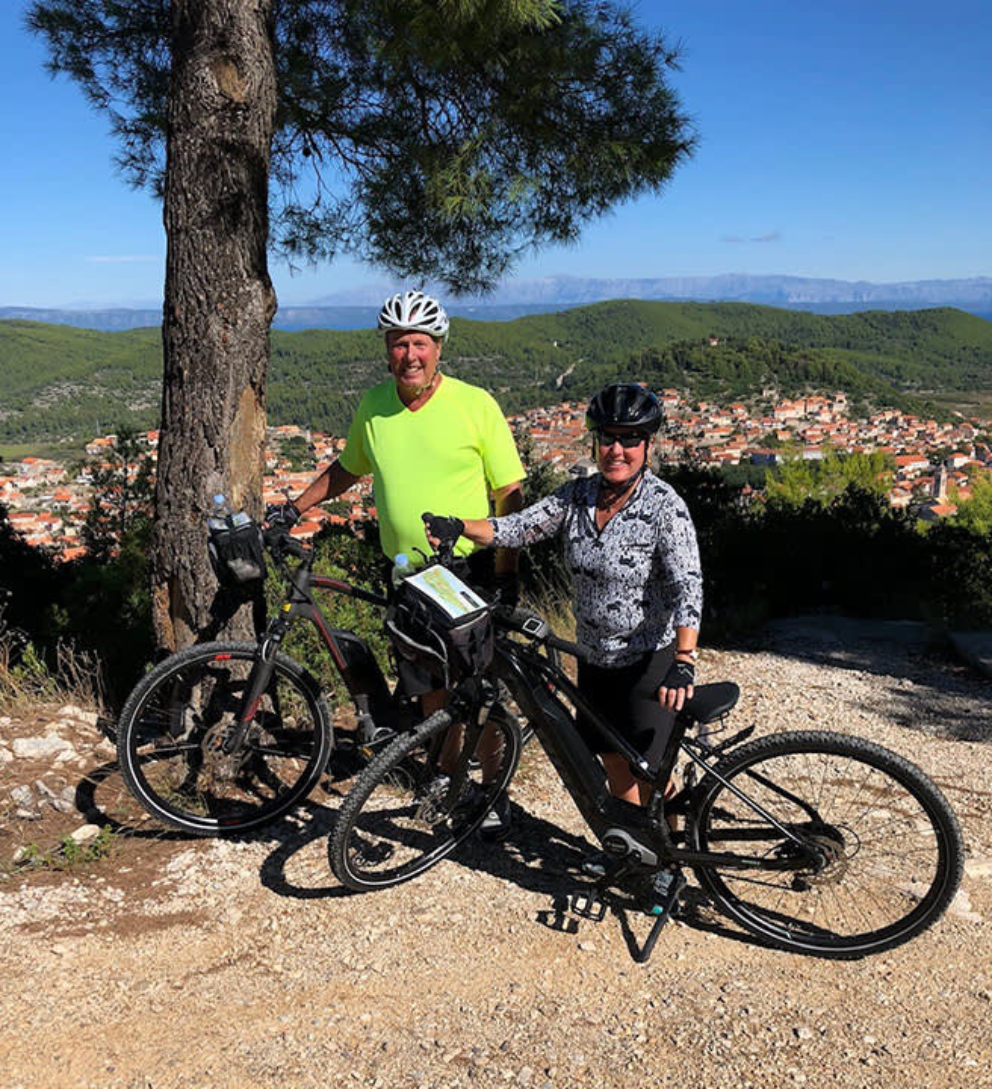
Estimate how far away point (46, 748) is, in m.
3.879
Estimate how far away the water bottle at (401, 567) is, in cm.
282.4
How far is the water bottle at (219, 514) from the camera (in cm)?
338.7
